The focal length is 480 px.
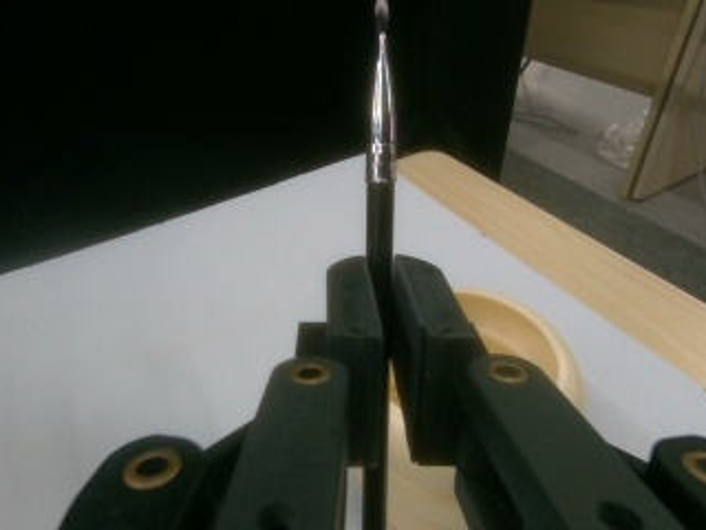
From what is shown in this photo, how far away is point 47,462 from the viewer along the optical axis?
0.28 meters

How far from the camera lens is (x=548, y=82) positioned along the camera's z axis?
254.4 cm

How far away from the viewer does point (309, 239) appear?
450mm

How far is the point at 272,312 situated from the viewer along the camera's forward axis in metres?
0.38

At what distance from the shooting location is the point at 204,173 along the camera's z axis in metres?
0.86

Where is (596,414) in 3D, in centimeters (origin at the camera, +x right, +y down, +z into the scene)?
(14.8, 9.1, 29.7)

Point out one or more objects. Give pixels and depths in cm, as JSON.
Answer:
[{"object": "brush", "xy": [380, 142], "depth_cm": 8.9}, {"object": "holder", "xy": [517, 332], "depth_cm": 23.7}]

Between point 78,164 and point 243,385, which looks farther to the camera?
point 78,164

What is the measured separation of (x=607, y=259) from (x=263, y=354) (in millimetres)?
319

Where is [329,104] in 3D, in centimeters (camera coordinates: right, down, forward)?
(-4.8, -32.3, 96.6)

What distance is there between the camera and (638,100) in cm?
222.3

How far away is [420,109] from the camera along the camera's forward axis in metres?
1.22

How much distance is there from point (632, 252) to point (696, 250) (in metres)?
0.19

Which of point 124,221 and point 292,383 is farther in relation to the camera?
point 124,221

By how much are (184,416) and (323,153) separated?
776 mm

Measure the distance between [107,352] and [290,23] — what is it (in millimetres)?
695

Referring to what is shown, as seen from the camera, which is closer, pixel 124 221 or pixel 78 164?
pixel 78 164

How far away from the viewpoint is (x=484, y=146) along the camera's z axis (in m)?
1.35
